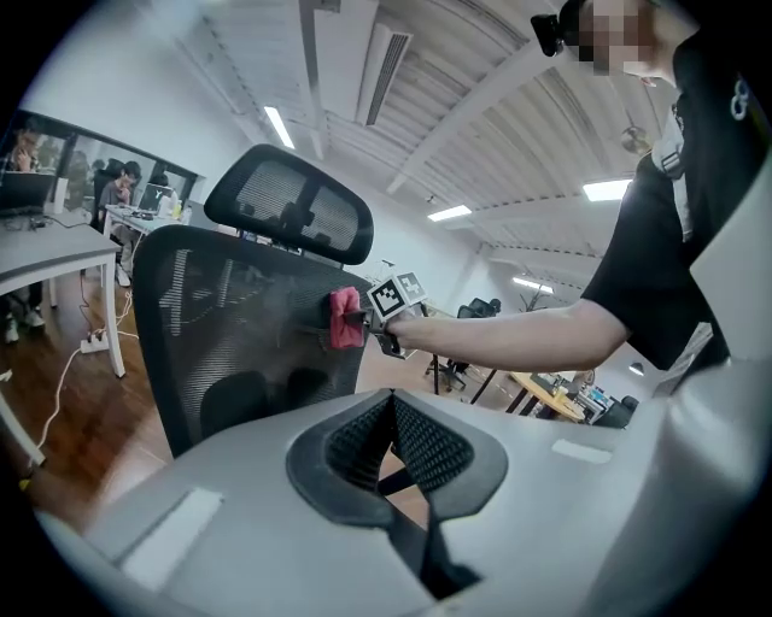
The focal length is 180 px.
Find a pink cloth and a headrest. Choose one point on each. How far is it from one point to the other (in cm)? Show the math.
Pink cloth: at (344, 300), depth: about 39.0 cm
Headrest: at (274, 195), depth: about 24.9 cm
Difference in the image plane: about 19.7 cm
Depth difference = 39.0 - 24.9 = 14.1 cm
Straight-line distance = sqrt(difference in the image plane^2 + depth difference^2) = sqrt(19.7^2 + 14.1^2) = 24.2 cm
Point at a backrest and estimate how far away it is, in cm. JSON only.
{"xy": [234, 316], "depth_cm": 23.7}
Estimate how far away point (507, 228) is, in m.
2.998
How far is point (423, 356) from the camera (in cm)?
289.3
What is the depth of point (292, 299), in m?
0.312
